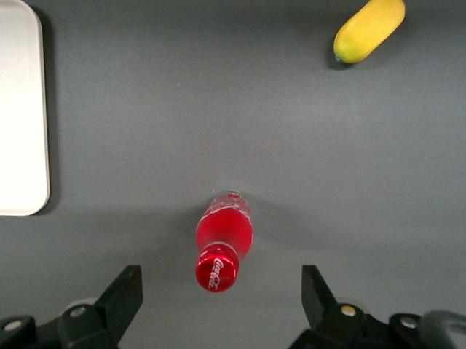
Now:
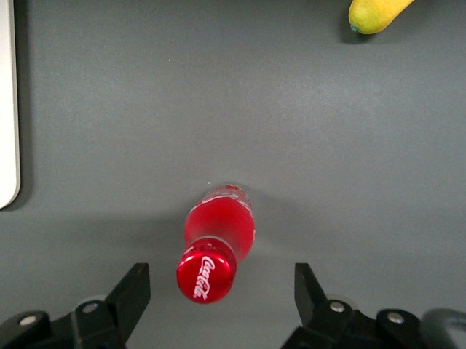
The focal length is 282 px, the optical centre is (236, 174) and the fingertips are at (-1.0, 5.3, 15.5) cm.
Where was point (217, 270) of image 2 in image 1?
[225, 268]
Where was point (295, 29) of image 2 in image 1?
[288, 57]
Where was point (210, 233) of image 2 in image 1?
[218, 240]
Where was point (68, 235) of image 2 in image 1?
[92, 235]
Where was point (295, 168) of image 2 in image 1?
[288, 177]
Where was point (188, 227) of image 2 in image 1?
[200, 233]
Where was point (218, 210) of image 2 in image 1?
[224, 220]
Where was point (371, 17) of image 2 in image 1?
[352, 50]
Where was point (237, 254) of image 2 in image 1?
[239, 255]
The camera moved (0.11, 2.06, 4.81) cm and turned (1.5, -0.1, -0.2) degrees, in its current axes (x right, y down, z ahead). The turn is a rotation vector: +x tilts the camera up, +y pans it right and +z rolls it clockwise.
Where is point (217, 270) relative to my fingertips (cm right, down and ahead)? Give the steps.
Same point in image 1: (225, 268)
Lens distortion: small
Corrected for the turn = (225, 268) rotated by (-1.5, 0.1, 0.2) degrees = (225, 276)
Shift in x = 225 - 217 = 8 px, too small to triangulate
Estimated depth ~ 11.9 cm
Right of the camera = (x - centre x) * depth / focal length = (217 - 236) * 11.9 / 282 = -0.8 cm
Down from the camera = (y - centre y) * depth / focal length = (270 - 174) * 11.9 / 282 = 4.1 cm
From the fingertips = (right, down, depth) - fingertips = (-0.8, 4.1, 11.9) - (-1.0, 5.3, 15.5) = (0.2, -1.2, -3.6) cm
Between the fingers? maybe
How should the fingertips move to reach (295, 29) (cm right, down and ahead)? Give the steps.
Same point in image 1: (288, 57)
Lens distortion: small
Corrected for the turn = (288, 57) rotated by (-1.5, 0.1, 0.2) degrees = (288, 66)
Shift in y = 66 - 29 = 37 px
Pixels from centre = 66 - 174 = -108 px
Depth = (focal length * move down - pixels from centre * move ahead) / shift = (282 * 2.06 - (-108) * 4.81) / 37 = (580.92 - (-519.48)) / 37 = 1100.4 / 37 = 29.7 cm
Right of the camera ~ 6.3 cm
Down from the camera ~ -15.5 cm
From the fingertips = (right, down, depth) - fingertips = (6.3, -15.5, 29.7) - (-1.0, 5.3, 15.5) = (7.3, -20.8, 14.2) cm
Between the fingers? no
